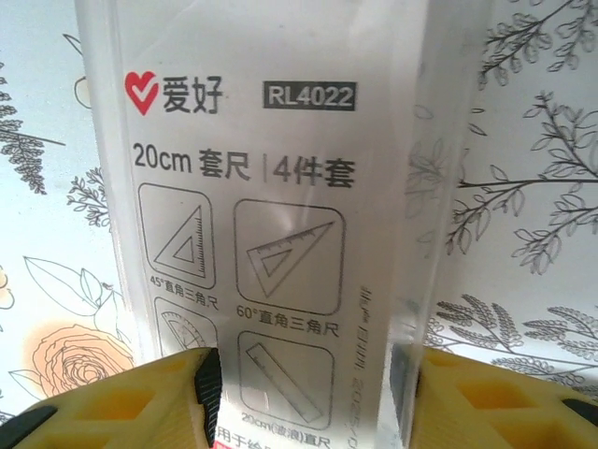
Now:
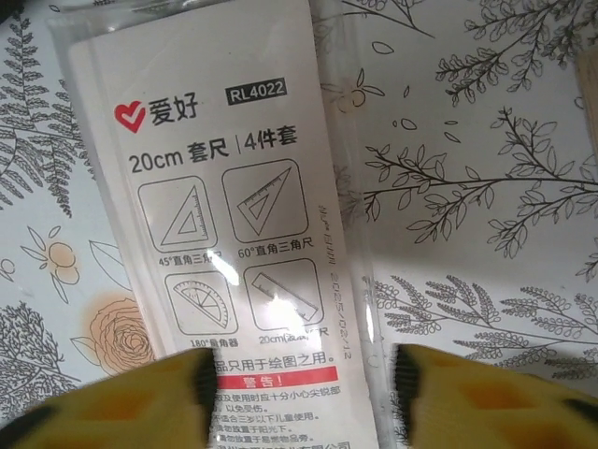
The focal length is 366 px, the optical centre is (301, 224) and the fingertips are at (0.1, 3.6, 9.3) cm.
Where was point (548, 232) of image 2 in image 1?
[586, 244]
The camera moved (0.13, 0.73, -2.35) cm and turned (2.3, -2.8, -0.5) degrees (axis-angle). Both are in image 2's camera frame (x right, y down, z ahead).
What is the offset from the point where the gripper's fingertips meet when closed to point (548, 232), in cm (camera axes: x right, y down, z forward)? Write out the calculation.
Same point in image 1: (586, 244)
Lens distortion: small
With the camera's turn undone = (586, 244) rotated by (-2.3, 2.8, 0.5) degrees = (617, 263)
Parallax in x = 617 - 548 = 69 px
Pixels from centre = 617 - 301 = 316 px
Depth = (focal length · move right - pixels from centre · move ahead) / parallax = (366 · 0.13 - 316 · (-2.35)) / 69 = (47.58 - (-742.6)) / 69 = 790.18 / 69 = 11.5 cm
Right of the camera = (x - centre x) · depth / focal length = (548 - 301) · 11.5 / 366 = 7.8 cm
Down from the camera = (y - centre y) · depth / focal length = (232 - 224) · 11.5 / 366 = 0.3 cm
Offset = (right, down, depth) - fingertips = (7.8, 0.3, 11.5) - (0.1, 3.6, 9.3) = (7.7, -3.3, 2.2) cm
Between the fingers? no
